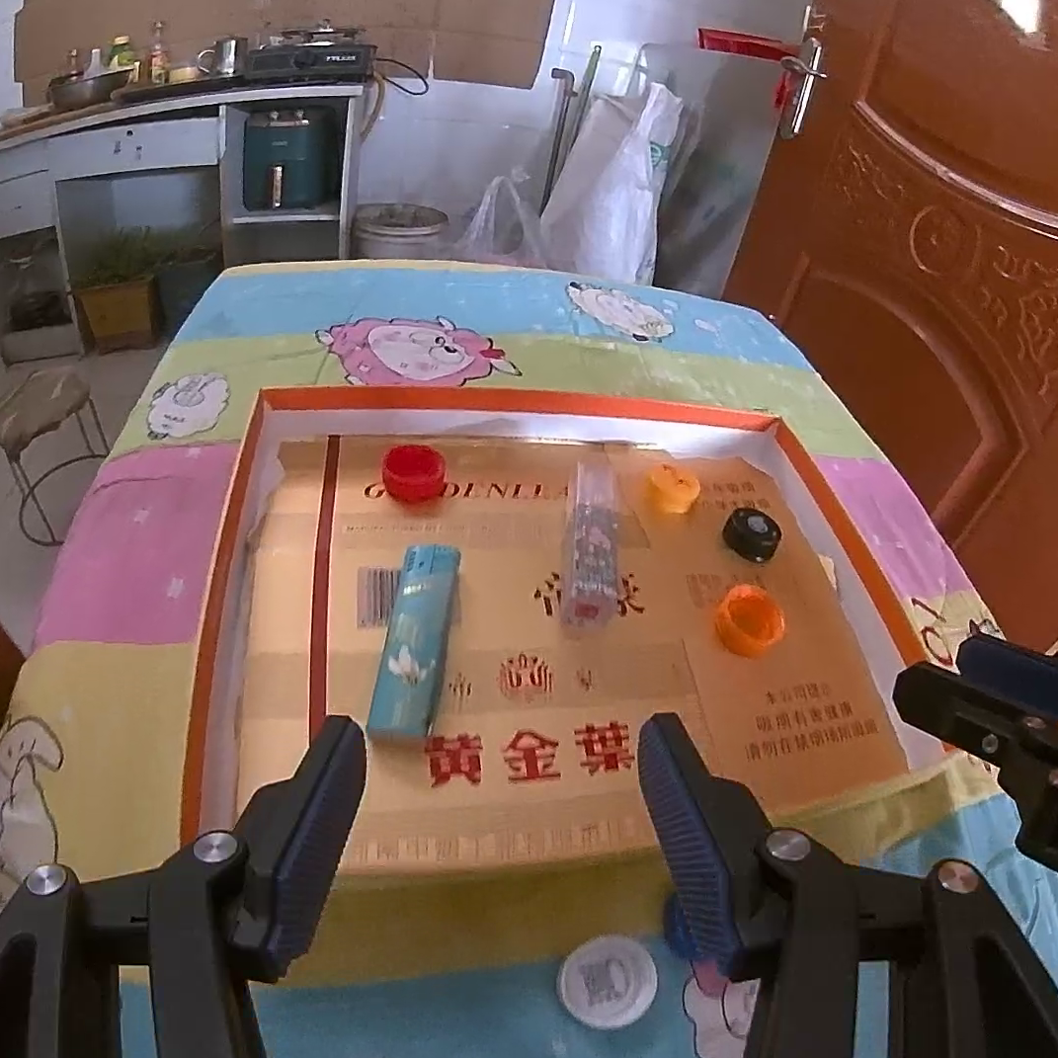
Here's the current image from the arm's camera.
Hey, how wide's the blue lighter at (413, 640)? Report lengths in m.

Probably around 0.023 metres.

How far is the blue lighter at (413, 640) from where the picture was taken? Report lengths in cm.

Maybe 21.5 centimetres.

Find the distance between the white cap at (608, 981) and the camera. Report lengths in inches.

Roughly 6.0 inches from the viewpoint.

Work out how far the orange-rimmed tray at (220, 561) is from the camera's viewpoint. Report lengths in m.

About 0.211 metres.

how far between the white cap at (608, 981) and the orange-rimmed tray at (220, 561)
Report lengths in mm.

I'd say 198 millimetres.

